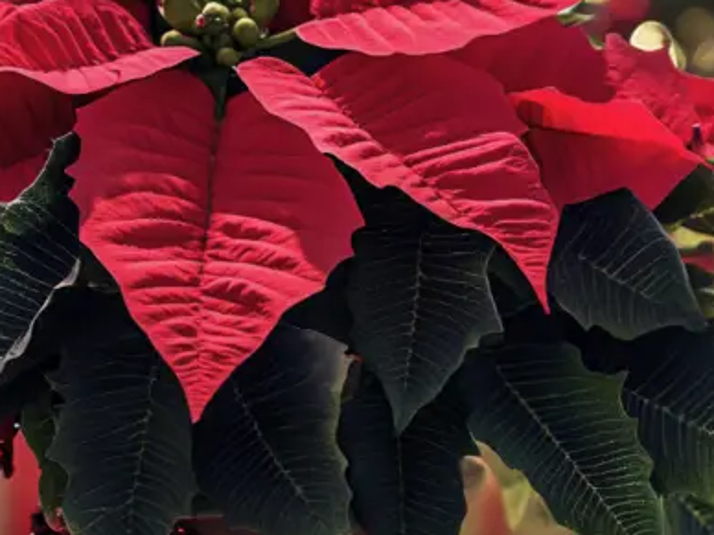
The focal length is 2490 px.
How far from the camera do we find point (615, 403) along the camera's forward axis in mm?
924

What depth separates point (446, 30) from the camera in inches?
36.6

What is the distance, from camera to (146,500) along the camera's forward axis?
2.90ft

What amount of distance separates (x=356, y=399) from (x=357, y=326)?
45mm

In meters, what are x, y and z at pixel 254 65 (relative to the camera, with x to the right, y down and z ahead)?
(-0.04, -0.07, 0.92)

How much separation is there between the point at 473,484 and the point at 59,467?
0.19 metres

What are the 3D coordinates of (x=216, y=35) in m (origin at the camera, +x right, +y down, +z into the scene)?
(-0.05, -0.09, 0.95)

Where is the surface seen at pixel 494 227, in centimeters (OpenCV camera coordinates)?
(5, -1, 87)

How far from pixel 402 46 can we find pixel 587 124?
0.27 ft

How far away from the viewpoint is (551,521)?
97cm

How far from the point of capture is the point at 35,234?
89cm

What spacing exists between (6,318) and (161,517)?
0.09 meters

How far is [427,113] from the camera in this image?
0.91m

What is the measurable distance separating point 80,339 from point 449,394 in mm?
144

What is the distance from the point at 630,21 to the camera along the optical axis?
4587 mm

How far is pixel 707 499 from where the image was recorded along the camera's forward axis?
0.96m

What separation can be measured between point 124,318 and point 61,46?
4.1 inches

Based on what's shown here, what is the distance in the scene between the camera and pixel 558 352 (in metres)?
0.93
